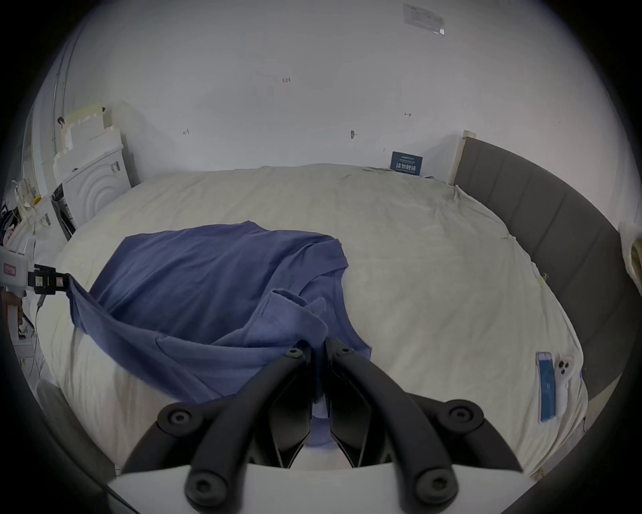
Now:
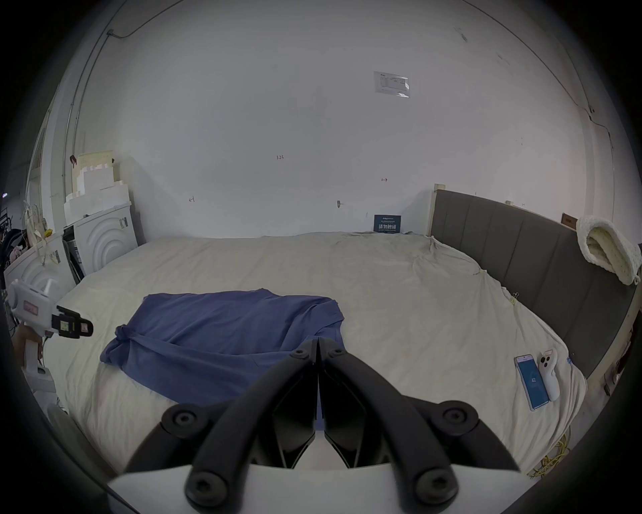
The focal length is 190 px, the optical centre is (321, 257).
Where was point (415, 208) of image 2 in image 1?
[439, 153]
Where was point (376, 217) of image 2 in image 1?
[394, 154]
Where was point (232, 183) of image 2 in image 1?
[230, 110]
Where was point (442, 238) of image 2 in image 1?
[468, 189]
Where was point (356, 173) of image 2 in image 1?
[375, 103]
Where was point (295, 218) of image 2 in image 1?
[300, 147]
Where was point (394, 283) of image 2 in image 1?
[413, 228]
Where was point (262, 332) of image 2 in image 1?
[239, 276]
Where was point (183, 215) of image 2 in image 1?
[177, 150]
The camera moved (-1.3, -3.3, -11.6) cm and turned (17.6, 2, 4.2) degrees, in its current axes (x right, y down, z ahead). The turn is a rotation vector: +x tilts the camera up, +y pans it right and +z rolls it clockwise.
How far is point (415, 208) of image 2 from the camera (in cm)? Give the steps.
Same point in image 1: (439, 153)
Lens distortion: too large to triangulate
Depth ≈ 110.0 cm
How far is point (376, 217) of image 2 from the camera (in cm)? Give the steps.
Same point in image 1: (394, 154)
Lens distortion: too large to triangulate
Depth ≈ 112.8 cm
